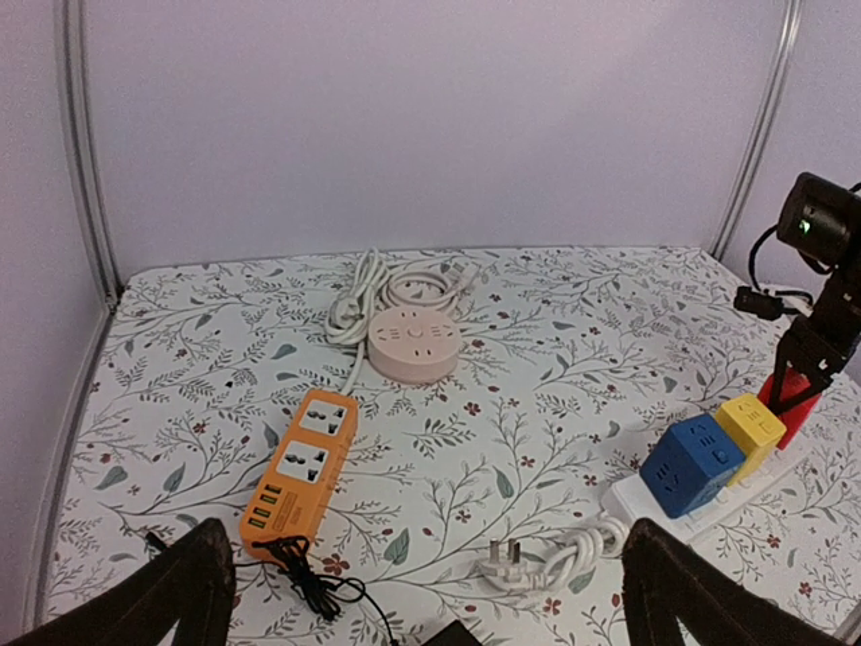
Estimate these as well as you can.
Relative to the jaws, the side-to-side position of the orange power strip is 101mm to the left.
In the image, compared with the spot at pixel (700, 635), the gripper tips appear higher.
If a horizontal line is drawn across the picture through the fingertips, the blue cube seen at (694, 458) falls above it.
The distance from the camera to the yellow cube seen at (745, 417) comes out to 344mm.
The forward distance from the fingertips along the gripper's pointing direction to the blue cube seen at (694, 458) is 167mm.
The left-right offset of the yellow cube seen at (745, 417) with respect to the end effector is 291mm to the right.
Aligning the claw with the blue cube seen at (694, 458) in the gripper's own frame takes 206mm to the right and 139mm down.
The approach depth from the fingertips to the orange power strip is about 156mm.
